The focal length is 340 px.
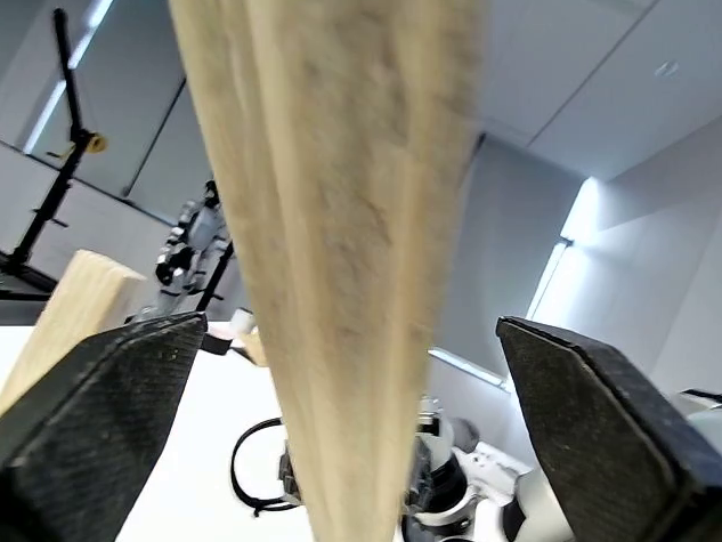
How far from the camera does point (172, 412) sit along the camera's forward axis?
0.081m

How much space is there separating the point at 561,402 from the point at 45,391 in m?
0.093

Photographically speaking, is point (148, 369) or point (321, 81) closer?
point (321, 81)

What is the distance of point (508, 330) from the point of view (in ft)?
0.310

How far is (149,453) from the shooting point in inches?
2.81

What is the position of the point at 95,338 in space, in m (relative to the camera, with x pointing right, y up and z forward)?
(-0.052, -0.013, 0.068)

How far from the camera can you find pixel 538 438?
7.6 cm

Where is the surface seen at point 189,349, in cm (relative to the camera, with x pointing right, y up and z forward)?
(-4.5, -2.1, 8.9)

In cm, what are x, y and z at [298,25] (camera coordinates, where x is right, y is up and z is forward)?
(-0.7, 2.6, 3.9)

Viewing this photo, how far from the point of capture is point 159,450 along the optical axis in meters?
0.075

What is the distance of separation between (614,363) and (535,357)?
18 mm

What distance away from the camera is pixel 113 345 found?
0.214ft

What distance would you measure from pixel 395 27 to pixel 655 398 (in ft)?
0.221

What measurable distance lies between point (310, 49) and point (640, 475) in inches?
2.89

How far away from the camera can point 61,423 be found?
1.99 inches

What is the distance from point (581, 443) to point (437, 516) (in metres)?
0.358

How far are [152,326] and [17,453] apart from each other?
1.35 inches

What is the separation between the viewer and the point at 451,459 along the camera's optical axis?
0.342 meters

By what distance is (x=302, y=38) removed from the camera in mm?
40
